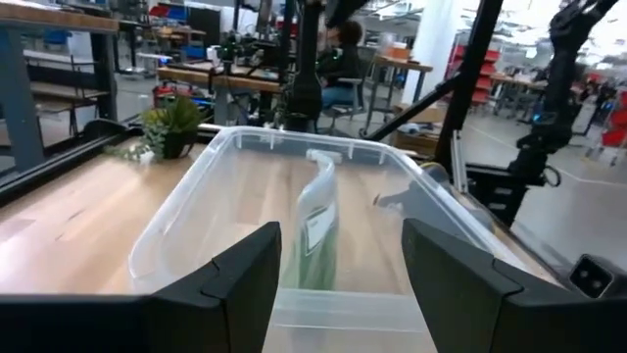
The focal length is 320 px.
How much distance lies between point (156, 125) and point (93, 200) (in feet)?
0.68

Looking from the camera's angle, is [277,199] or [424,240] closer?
[424,240]

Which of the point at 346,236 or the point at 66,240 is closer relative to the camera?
the point at 66,240

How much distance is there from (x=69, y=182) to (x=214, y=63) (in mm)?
2233

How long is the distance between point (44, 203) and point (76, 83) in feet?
5.56

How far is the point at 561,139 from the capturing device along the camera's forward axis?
0.77 metres

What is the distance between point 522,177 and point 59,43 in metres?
2.11

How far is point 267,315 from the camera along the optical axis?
8.6 centimetres

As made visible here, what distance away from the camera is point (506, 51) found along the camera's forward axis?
4.47m

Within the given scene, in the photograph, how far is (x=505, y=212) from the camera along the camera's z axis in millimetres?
853

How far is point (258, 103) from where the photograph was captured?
100.68 inches

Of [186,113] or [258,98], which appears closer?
[186,113]

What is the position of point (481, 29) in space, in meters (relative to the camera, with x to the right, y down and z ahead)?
(0.357, -0.321, 0.677)

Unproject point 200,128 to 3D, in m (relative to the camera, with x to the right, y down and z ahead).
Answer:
(-0.276, -0.120, 0.757)

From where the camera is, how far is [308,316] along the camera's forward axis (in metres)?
0.15

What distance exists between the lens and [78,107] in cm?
160.3

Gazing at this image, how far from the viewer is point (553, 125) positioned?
0.75 meters
